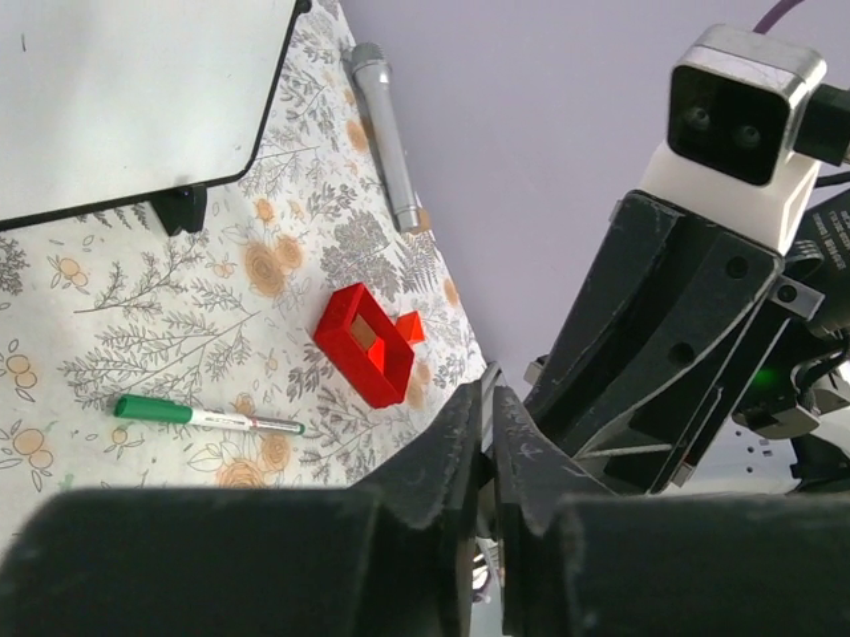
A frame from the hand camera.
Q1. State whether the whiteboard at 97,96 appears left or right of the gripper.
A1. Left.

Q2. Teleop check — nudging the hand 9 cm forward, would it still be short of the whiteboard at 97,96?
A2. Yes.

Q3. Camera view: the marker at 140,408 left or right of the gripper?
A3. Left.

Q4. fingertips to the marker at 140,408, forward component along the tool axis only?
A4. 0.079 m.

